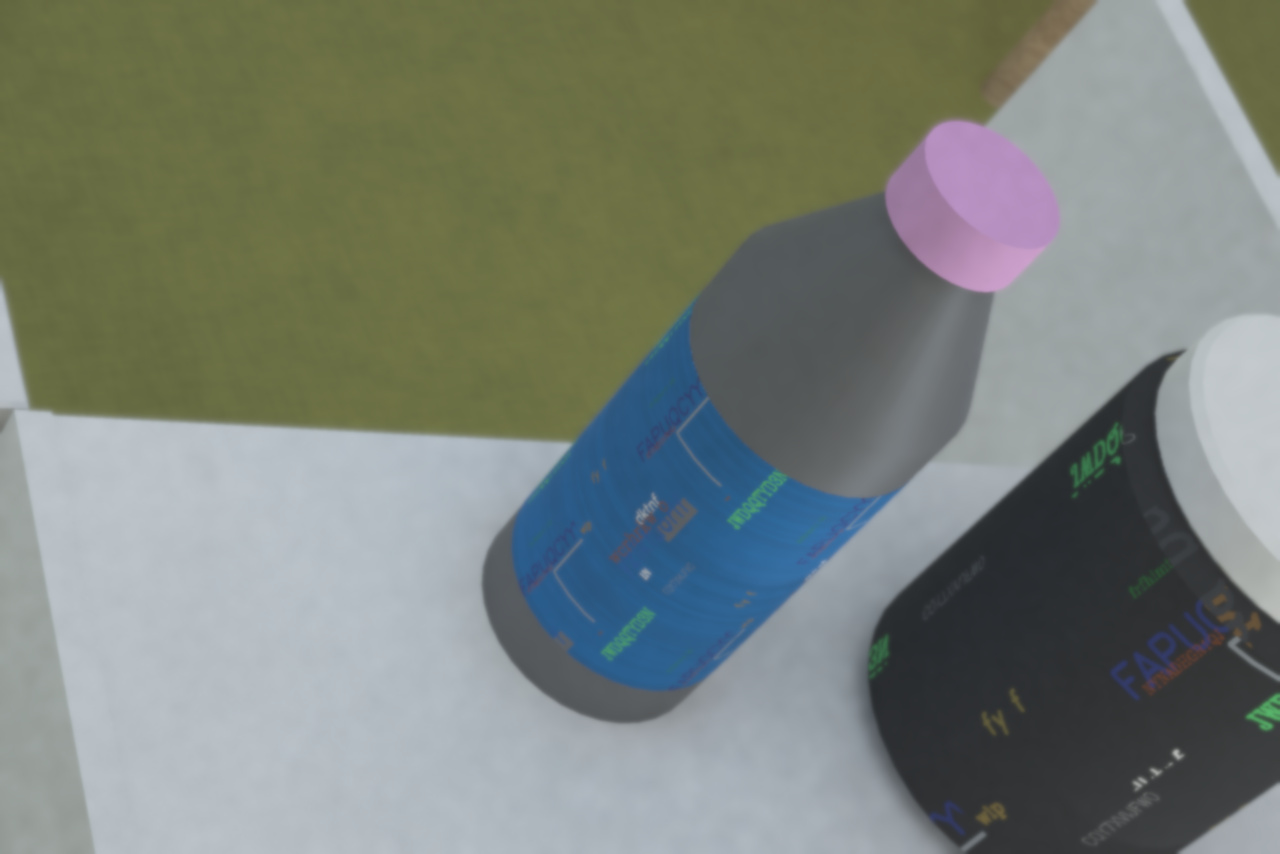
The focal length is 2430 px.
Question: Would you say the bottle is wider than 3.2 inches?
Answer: No.

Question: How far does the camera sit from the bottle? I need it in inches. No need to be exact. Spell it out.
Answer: Eighteen inches.

